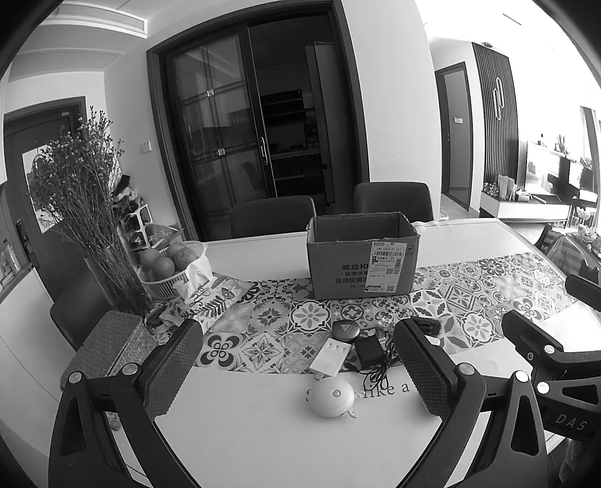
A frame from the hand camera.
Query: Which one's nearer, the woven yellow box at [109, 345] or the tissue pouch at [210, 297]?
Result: the woven yellow box
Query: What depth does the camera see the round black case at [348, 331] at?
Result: 16.3 inches
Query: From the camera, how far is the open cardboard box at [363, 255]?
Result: 18.1 inches
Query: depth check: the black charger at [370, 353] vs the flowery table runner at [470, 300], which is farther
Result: the flowery table runner
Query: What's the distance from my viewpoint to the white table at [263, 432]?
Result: 11.2 inches
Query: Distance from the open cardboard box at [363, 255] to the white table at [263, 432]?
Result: 14.9 inches
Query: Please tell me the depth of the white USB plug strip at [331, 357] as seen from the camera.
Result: 15.1 inches
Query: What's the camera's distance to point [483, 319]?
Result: 14.9 inches
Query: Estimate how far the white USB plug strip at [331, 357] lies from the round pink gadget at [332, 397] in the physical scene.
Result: 3.6 inches
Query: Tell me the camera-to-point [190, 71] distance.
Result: 49.1 inches
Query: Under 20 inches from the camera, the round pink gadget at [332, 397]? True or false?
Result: true
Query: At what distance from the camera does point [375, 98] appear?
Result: 49.1 inches
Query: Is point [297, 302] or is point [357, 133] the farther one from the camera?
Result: point [357, 133]
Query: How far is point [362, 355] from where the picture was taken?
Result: 14.2 inches
